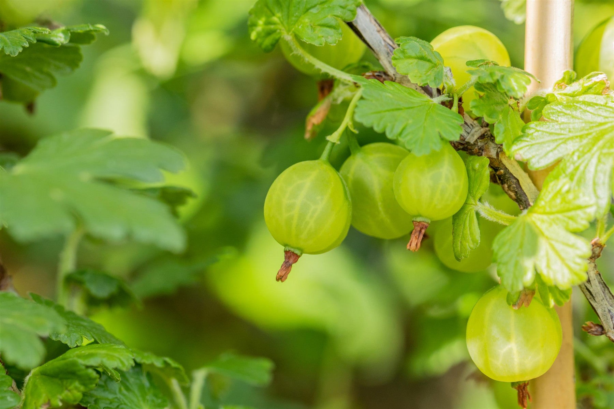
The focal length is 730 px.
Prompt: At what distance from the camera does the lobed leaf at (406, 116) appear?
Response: approximately 14.2 centimetres

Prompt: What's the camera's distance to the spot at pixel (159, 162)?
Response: approximately 13.3 centimetres

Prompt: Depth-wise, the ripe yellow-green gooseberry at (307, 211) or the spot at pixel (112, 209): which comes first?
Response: the spot at pixel (112, 209)

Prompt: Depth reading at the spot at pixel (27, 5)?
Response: approximately 17.8 centimetres

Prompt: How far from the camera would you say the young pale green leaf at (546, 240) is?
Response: approximately 13.3 centimetres

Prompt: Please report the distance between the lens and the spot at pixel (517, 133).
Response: approximately 14.5 centimetres

